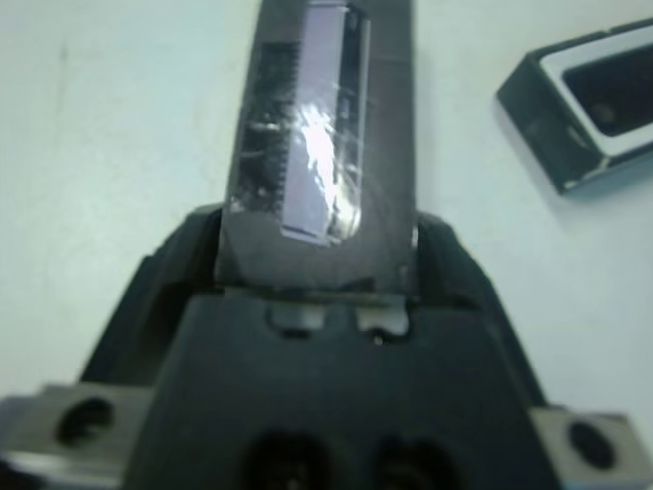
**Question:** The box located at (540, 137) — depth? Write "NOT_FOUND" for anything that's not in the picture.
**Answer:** 127 mm

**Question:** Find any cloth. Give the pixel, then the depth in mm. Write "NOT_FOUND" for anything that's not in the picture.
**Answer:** NOT_FOUND

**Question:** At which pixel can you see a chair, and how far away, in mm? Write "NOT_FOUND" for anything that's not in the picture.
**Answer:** NOT_FOUND

